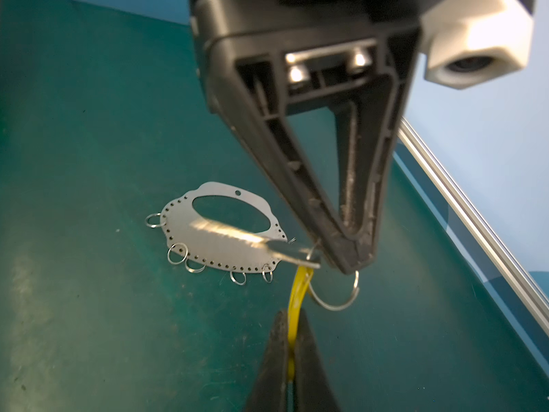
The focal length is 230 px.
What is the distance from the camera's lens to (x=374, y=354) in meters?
0.322

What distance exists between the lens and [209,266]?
0.950 feet

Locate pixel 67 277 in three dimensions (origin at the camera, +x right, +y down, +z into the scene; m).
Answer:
(-0.197, 0.063, 0.238)

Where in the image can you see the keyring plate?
(219, 245)

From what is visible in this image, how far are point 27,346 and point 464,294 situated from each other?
2.073ft

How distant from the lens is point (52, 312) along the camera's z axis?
0.735 feet

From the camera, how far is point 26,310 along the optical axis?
219 millimetres

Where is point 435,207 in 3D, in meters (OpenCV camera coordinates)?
(0.396, 0.002, 0.547)

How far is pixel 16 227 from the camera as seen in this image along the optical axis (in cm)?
24.1

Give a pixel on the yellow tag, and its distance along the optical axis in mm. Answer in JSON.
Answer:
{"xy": [299, 288], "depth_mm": 87}

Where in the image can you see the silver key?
(287, 255)

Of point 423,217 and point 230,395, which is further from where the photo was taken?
point 423,217

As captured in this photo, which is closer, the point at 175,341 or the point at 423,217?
the point at 175,341

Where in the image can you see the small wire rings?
(176, 253)

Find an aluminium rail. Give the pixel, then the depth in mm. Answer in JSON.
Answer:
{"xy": [490, 232], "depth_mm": 449}

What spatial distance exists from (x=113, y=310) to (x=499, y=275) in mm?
671

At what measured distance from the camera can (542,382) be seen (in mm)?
421

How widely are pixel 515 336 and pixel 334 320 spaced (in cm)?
42.8

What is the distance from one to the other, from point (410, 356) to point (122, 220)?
1.393 ft

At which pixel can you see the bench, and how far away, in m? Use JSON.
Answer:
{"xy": [80, 142], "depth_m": 0.300}

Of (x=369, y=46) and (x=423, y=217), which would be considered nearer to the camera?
(x=369, y=46)

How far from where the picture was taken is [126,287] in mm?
252

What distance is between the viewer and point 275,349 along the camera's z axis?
0.245 ft
